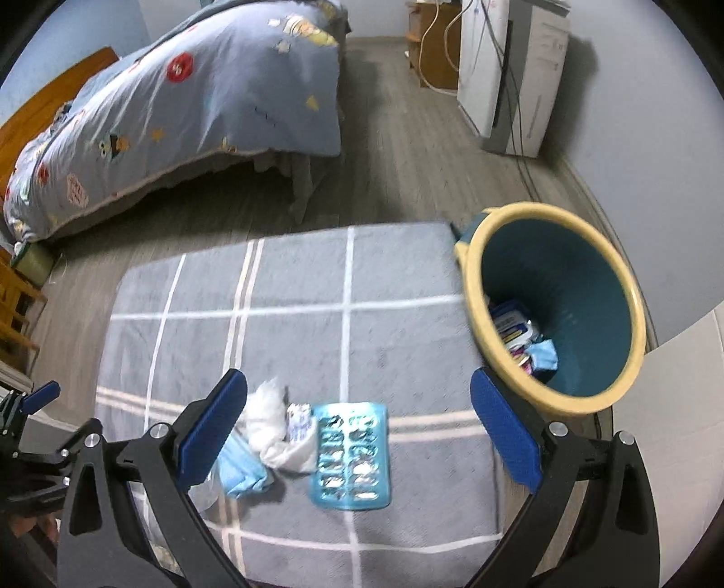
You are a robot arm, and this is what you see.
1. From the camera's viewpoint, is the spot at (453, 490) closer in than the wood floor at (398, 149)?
Yes.
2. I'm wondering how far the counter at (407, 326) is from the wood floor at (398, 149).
Roughly 73.4 centimeters.
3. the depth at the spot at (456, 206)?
Roughly 65.9 centimeters.
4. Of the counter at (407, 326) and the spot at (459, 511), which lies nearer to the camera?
The spot at (459, 511).
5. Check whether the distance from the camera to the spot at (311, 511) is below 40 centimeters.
Yes.
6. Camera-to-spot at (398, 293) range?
Roughly 28.9 centimeters.
